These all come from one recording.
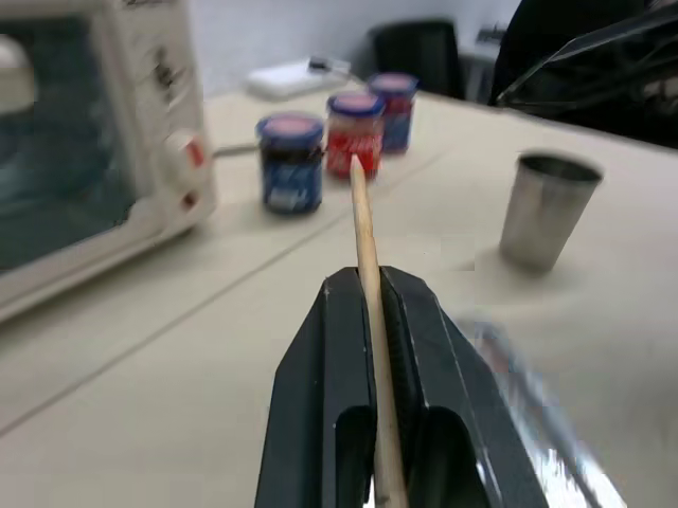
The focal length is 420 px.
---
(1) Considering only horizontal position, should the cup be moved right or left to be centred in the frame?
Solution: Left
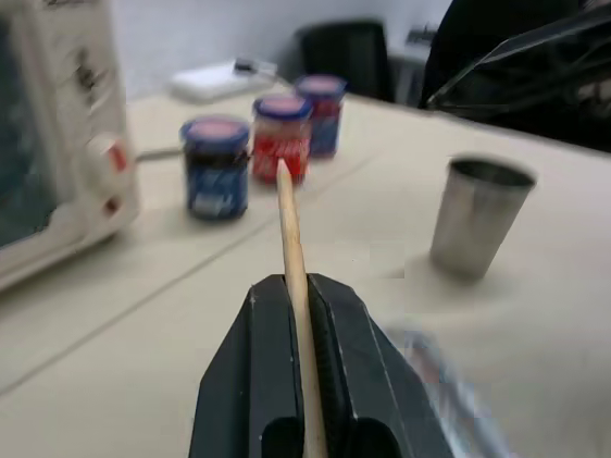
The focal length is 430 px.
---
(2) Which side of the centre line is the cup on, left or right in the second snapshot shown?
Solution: Right
